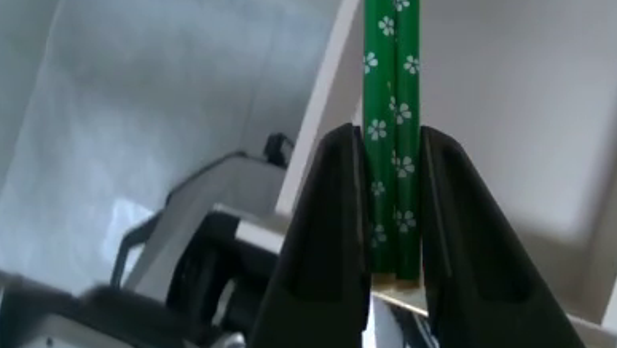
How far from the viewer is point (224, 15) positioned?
1127 mm

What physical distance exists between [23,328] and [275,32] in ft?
2.569

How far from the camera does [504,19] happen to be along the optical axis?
0.617 m

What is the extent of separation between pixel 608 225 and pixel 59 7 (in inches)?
48.88

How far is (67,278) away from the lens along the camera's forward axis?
128.9cm

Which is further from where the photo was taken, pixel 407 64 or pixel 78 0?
pixel 78 0

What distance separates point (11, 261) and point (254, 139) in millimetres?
712

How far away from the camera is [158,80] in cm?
118.4

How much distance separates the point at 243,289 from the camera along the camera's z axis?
0.893m

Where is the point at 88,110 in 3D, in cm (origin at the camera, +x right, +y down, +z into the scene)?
(-50.8, -14.8, 124.9)

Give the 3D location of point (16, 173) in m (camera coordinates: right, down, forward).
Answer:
(-0.705, -0.003, 1.322)

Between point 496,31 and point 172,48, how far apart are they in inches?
30.34

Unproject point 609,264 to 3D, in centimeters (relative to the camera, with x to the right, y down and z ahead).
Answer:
(30.1, 9.0, 49.9)

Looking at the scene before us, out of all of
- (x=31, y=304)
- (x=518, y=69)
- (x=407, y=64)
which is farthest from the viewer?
(x=518, y=69)

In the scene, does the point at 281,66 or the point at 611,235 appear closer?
the point at 611,235

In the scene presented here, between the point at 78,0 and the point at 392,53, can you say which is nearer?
the point at 392,53

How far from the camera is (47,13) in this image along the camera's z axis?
4.078 feet

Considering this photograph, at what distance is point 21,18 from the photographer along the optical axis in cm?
119.4

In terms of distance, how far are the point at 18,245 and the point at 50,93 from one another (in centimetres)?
38.0

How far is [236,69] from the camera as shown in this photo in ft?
3.672

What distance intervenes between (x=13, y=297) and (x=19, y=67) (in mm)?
953

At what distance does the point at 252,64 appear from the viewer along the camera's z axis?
1.106 meters

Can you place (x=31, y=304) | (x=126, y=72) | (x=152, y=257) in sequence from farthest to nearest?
(x=126, y=72), (x=152, y=257), (x=31, y=304)
